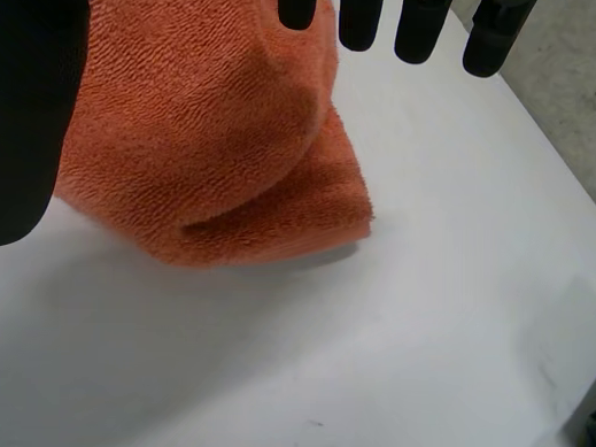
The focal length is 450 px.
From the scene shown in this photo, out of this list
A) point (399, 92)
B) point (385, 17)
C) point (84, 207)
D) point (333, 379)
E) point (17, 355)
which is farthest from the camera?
point (385, 17)

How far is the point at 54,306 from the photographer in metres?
0.144

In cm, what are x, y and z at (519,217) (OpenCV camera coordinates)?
(19.6, -0.5, 41.0)

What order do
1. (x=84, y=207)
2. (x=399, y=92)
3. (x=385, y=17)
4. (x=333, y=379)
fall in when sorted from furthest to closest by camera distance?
(x=385, y=17), (x=399, y=92), (x=333, y=379), (x=84, y=207)

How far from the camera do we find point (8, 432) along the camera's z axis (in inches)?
4.77

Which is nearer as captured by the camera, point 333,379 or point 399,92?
point 333,379

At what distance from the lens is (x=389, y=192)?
11.81 inches

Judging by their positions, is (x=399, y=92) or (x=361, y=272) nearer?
(x=361, y=272)

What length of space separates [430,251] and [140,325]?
0.195 m

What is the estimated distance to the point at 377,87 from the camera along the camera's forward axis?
0.370 m

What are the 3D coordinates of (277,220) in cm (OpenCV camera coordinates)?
(-0.9, -0.2, 19.6)

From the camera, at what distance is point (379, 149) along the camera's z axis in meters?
0.319

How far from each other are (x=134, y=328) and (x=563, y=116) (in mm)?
642

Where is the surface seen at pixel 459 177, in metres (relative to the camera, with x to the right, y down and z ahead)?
(0.133, -0.038, 0.377)

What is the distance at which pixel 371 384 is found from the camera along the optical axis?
0.684 feet

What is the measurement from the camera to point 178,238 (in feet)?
0.554

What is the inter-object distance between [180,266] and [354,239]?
0.098 metres

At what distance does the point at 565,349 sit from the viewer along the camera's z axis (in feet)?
1.097

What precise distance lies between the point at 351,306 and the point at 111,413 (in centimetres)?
12.2

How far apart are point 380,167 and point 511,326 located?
0.136 metres

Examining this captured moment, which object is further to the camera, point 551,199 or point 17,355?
point 551,199

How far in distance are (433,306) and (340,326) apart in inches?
3.07

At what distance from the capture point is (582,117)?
0.600m
